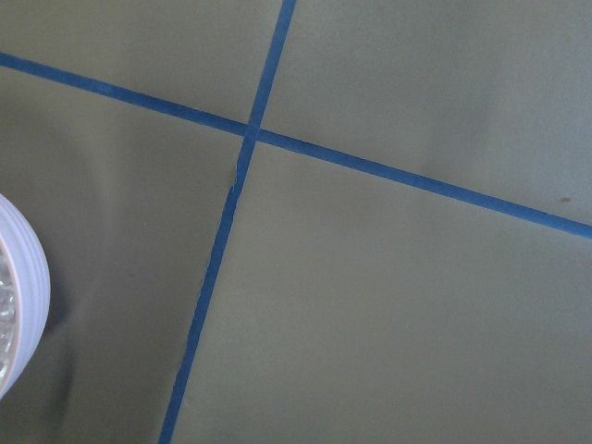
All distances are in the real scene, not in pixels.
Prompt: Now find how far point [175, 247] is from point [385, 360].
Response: 19.7 cm.

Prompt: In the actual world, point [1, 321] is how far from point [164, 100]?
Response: 19.7 cm.

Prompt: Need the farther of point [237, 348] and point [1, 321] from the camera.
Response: Point [237, 348].

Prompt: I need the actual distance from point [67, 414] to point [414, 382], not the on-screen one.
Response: 29.2 cm.

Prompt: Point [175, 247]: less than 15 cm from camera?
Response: No.

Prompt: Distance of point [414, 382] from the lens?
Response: 35.8 cm.

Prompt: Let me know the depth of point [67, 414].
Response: 35.8 cm.

